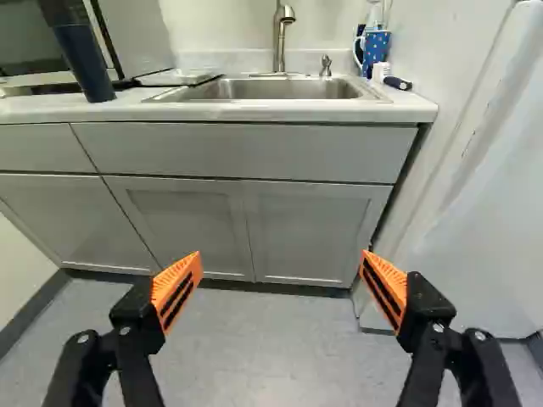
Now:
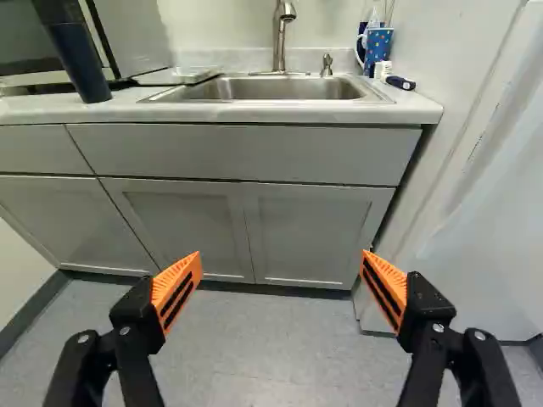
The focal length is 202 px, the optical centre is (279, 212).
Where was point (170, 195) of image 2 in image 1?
[173, 193]
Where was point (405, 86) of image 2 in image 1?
[402, 86]
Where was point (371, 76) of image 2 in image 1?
[369, 77]
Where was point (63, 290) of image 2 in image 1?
[64, 289]
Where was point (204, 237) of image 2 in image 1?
[206, 236]
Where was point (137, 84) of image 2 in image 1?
[141, 84]
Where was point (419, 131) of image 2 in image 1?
[415, 129]
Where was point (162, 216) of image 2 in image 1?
[164, 214]
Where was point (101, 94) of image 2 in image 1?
[105, 94]
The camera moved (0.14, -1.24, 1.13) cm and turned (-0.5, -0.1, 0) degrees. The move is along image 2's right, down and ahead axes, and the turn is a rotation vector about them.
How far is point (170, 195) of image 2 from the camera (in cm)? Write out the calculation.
Match in image 1: (173, 193)
Lens distortion: small
Without the rotation = (173, 193) rotated by (0.5, 0.1, 0) degrees = (173, 191)
Parallax in y = 191 - 195 = -4 px, too small to triangulate
Estimated depth ~ 64.5 cm
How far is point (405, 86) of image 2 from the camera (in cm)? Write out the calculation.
Match in image 1: (402, 86)
Lens distortion: small
Without the rotation = (402, 86) rotated by (0.5, 0.1, 0) degrees = (403, 83)
Parallax in y = 83 - 86 = -3 px, too small to triangulate
Estimated depth ~ 55.5 cm
